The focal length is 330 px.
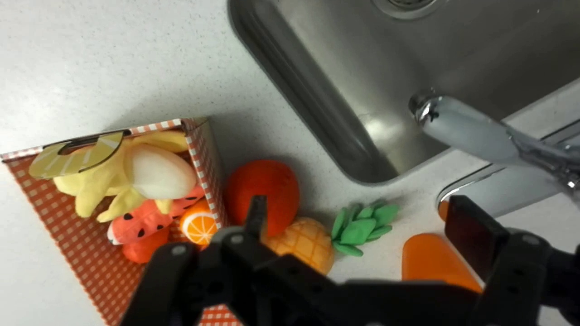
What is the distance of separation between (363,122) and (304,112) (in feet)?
0.417

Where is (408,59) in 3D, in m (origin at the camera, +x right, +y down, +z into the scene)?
(0.160, -0.143, 0.455)

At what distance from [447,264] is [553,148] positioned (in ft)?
0.489

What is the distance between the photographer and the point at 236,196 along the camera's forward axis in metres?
0.321

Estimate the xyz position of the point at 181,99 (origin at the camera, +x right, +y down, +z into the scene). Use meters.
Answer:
(-0.119, -0.069, 0.357)

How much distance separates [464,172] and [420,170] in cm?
4.7

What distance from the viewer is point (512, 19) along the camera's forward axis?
1.390ft

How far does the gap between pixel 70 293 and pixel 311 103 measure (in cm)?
47.2

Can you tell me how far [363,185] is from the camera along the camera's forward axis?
380 millimetres

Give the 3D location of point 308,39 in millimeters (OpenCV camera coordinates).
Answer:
(23, -168, 446)

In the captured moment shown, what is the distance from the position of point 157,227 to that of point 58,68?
0.655ft

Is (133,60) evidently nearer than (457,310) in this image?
No

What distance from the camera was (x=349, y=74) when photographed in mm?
465

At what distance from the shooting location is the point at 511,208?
370mm

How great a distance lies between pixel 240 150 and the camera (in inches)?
14.80

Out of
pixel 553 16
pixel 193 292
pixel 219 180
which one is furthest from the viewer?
pixel 553 16

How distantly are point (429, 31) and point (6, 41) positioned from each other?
1.613 ft

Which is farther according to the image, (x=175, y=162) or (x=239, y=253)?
(x=175, y=162)

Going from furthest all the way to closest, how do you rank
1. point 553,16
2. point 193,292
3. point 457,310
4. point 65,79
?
point 553,16, point 65,79, point 193,292, point 457,310

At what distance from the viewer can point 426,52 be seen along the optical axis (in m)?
0.450

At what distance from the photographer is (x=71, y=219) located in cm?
34.5

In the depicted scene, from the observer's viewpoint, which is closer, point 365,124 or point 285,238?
point 285,238

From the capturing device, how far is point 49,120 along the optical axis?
38.4 centimetres
